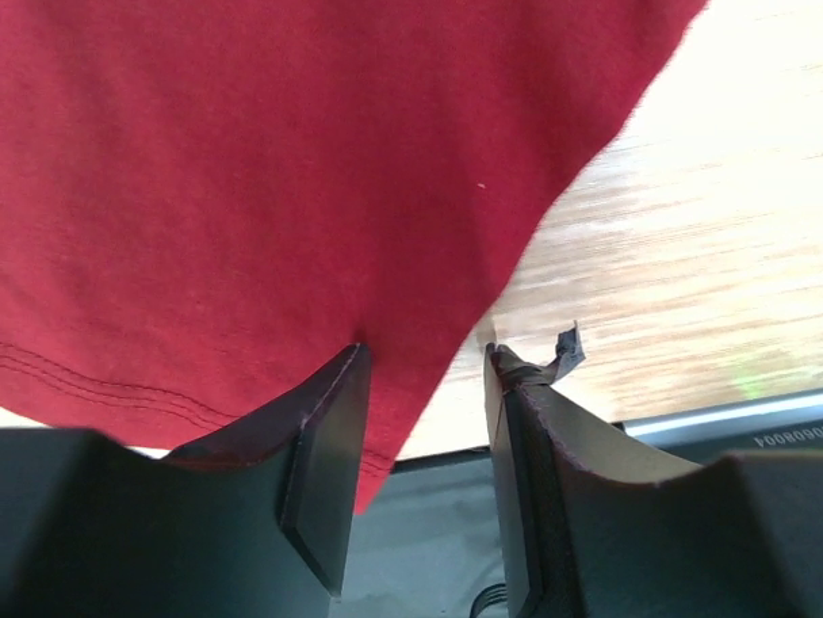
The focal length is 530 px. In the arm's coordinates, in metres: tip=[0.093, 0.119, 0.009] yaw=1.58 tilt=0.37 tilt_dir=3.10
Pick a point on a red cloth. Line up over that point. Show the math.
Red cloth: at (263, 170)
Spot straight below the gripper: (425, 358)
Error right in the picture ≈ -0.038 m
Error up in the picture ≈ 0.054 m
Picture right, in the arm's axes = (cos(yaw), sin(yaw)) = (cos(1.58), sin(1.58)) = (-0.009, 1.000)
Picture up, in the arm's axes = (-sin(yaw), cos(yaw)) = (-1.000, -0.009)
Move = error right × picture right + error up × picture up = -0.038 × (-0.009, 1.000) + 0.054 × (-1.000, -0.009) = (-0.054, -0.038) m
Goal = tip + move = (0.093, 0.119) + (-0.054, -0.038) = (0.039, 0.081) m
Length of the move = √((-0.054)² + (-0.038)²) = 0.066 m
Lined up before moving (within 0.02 m)? 0.066 ≥ 0.02, so no
